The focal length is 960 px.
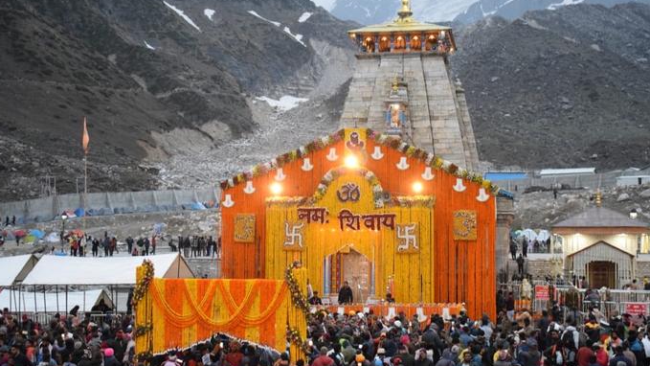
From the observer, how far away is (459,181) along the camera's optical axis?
29797 mm

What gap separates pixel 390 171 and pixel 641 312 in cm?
888

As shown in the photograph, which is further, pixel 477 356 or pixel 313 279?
pixel 313 279

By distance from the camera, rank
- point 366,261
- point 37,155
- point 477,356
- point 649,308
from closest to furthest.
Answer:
point 477,356 < point 649,308 < point 366,261 < point 37,155

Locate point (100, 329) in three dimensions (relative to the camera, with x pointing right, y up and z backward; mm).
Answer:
(-5291, -3435, -22593)

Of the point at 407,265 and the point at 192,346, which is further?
the point at 407,265

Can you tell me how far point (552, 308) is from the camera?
25.7 meters

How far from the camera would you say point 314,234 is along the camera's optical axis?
30357 mm

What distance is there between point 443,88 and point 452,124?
1.59 metres

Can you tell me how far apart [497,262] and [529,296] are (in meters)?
2.78

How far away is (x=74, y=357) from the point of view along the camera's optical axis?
17.1 meters

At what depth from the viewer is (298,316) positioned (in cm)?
1939

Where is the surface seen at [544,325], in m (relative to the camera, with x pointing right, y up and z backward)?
(5.10, -3.31, -22.13)

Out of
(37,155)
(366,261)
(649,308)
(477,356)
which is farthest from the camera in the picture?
(37,155)

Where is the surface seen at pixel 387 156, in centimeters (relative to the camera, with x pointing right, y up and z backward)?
(199, 84, -3051)

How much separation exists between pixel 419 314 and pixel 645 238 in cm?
2097

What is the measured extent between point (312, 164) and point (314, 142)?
2.78 feet

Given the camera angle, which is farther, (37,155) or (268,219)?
(37,155)

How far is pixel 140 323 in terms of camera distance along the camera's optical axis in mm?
19896

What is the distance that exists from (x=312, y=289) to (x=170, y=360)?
42.1 feet

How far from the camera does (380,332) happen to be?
780 inches

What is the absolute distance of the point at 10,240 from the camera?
53.3 metres

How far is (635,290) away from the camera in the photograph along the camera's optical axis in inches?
1140
